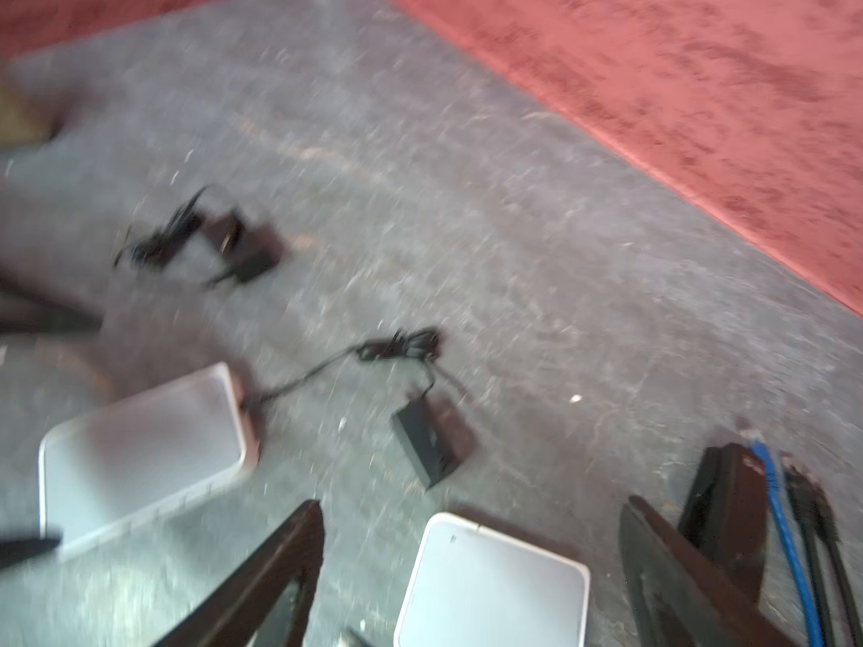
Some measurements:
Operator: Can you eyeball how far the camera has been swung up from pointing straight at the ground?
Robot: roughly 28 deg
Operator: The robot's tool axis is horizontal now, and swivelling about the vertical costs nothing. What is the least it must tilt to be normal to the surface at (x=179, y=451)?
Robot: roughly 89 deg
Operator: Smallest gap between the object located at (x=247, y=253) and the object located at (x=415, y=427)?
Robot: roughly 16.3 cm
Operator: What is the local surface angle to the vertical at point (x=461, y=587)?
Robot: roughly 89 deg
